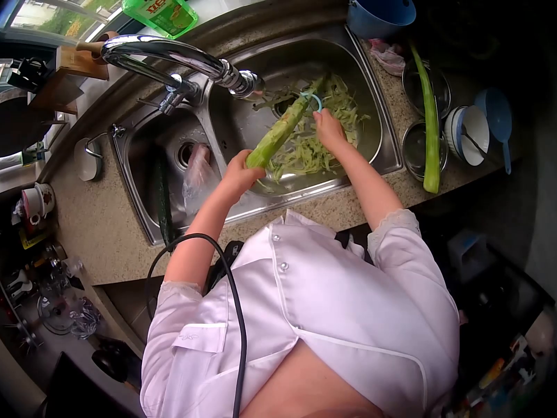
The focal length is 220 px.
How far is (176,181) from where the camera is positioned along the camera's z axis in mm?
706

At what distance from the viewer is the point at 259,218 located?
1.784ft

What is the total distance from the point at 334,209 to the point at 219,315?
38.4cm

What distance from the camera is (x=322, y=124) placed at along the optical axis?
1.541 feet

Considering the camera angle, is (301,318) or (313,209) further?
(313,209)

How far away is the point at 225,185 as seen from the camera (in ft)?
1.24

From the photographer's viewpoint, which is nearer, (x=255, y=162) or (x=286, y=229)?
(x=286, y=229)

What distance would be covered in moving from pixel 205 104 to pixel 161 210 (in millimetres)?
340

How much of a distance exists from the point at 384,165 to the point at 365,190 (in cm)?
23.4

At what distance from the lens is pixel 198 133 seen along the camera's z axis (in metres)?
0.66

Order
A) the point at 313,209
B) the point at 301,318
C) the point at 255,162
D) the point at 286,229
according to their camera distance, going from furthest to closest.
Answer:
the point at 313,209 > the point at 255,162 > the point at 286,229 > the point at 301,318

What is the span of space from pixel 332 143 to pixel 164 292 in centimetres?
44.7

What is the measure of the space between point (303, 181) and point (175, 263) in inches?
18.91

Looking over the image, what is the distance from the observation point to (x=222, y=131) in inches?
25.35

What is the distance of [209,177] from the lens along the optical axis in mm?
636

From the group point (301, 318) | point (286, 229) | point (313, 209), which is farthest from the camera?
point (313, 209)

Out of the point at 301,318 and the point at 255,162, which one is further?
the point at 255,162

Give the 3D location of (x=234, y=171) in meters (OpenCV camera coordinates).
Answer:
(-0.082, -0.071, 0.393)

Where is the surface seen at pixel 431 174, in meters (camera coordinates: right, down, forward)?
(0.346, -0.075, 0.390)

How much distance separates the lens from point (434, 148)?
0.37m

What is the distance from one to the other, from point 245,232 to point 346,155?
314mm

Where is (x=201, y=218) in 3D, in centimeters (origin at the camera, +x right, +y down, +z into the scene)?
(-13.8, 1.8, 37.2)

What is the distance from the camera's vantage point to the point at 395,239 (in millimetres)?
284
